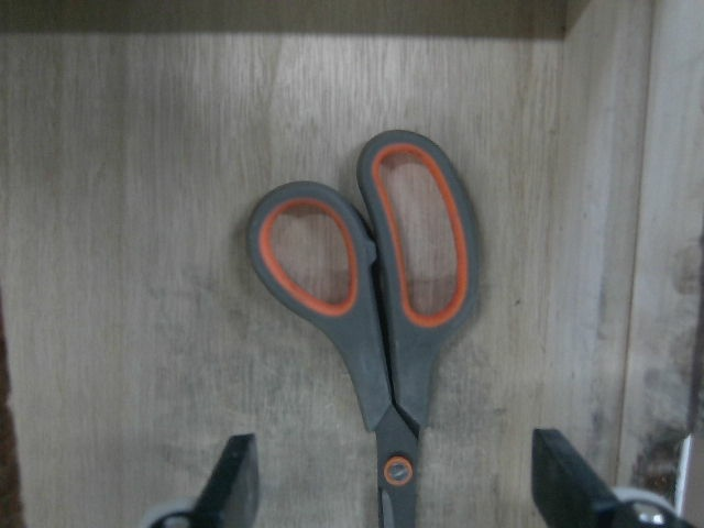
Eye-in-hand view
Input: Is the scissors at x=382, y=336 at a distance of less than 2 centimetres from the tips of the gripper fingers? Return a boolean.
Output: false
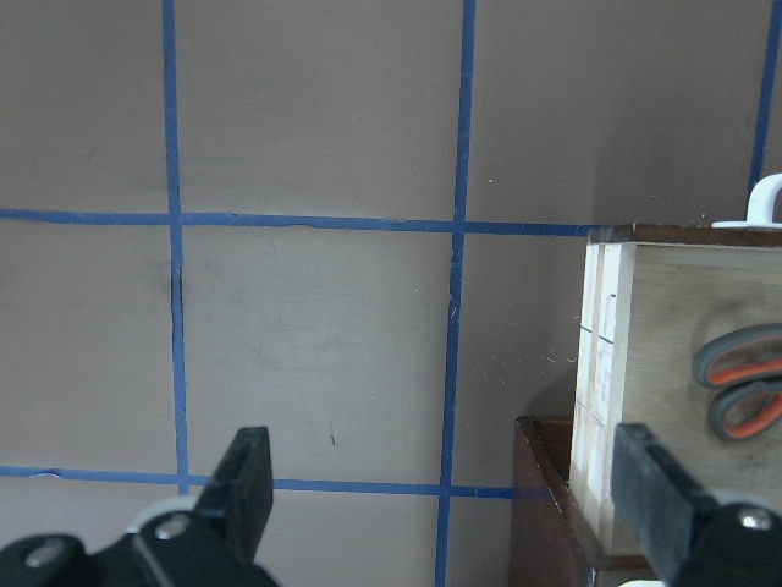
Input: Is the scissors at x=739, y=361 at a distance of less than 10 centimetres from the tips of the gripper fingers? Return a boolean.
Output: false
